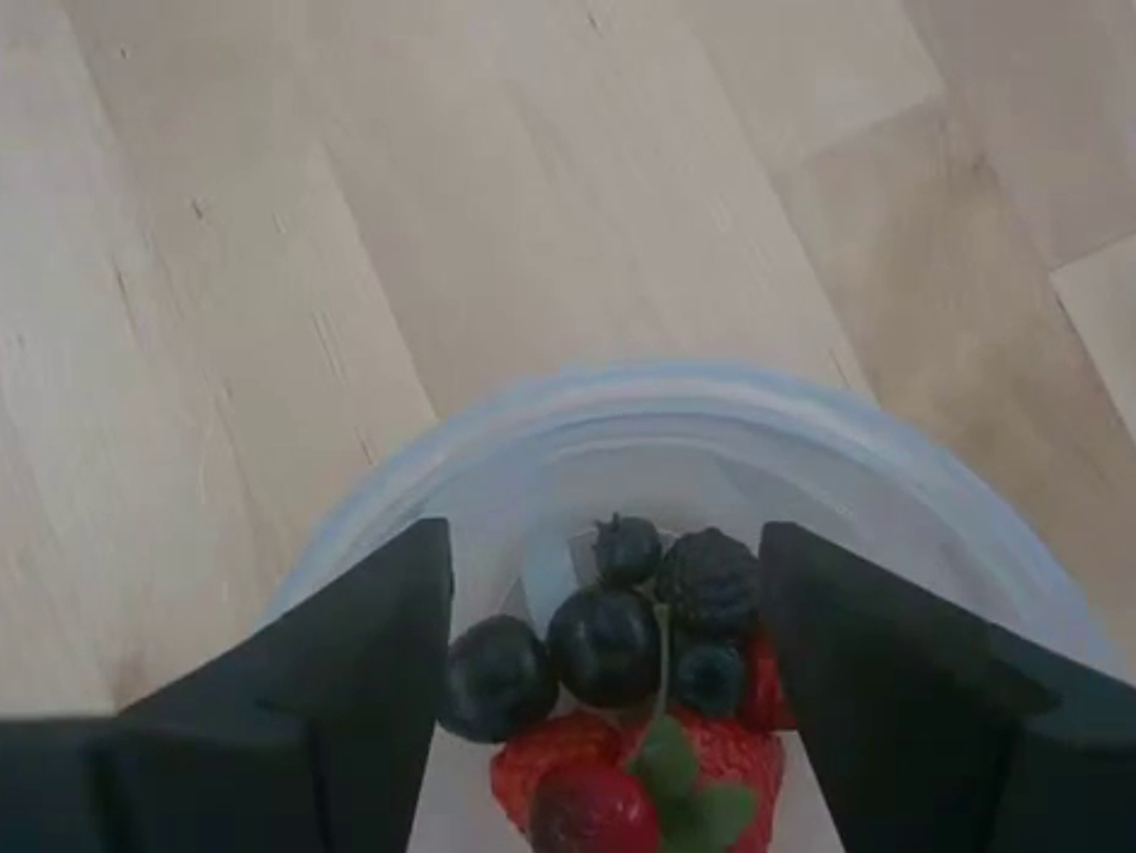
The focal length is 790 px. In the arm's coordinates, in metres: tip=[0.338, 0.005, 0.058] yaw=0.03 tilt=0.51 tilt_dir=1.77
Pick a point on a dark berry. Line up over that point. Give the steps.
Dark berry: pixel (633, 560)
Where the gripper would land: (622, 561)
Offset right in the image ≈ 0.002 m
Offset up in the image ≈ 0.001 m
Image right, in the arm's axes = (cos(yaw), sin(yaw)) = (cos(0.03), sin(0.03)) = (1.000, 0.030)
Image up, in the arm's axes = (-sin(yaw), cos(yaw)) = (-0.030, 1.000)
Move = offset right × image right + offset up × image up = 0.002 × (1.000, 0.030) + 0.001 × (-0.030, 1.000) = (0.002, 0.001) m
New position = tip + move = (0.338, 0.005) + (0.002, 0.001) = (0.340, 0.006) m
Distance to move = √(0.002² + 0.001²) = 0.002 m
Already lined up (within 0.02 m)? 0.002 < 0.02, so yes
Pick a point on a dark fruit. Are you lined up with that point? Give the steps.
Dark fruit: pixel (500, 677)
Where the gripper would land: (622, 561)
Offset right in the image ≈ -0.022 m
Offset up in the image ≈ -0.020 m
Image right, in the arm's axes = (cos(yaw), sin(yaw)) = (cos(0.03), sin(0.03)) = (1.000, 0.030)
Image up, in the arm's axes = (-sin(yaw), cos(yaw)) = (-0.030, 1.000)
Move = offset right × image right + offset up × image up = -0.022 × (1.000, 0.030) + (-0.020) × (-0.030, 1.000) = (-0.021, -0.021) m
New position = tip + move = (0.338, 0.005) + (-0.021, -0.021) = (0.317, -0.016) m
Distance to move = √((-0.021)² + (-0.021)²) = 0.030 m
Lined up (within 0.02 m)? 0.030 ≥ 0.02, so no
